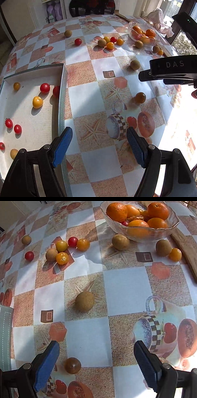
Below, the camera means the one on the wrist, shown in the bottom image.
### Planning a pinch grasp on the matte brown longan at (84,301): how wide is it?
approx. 2.4 cm

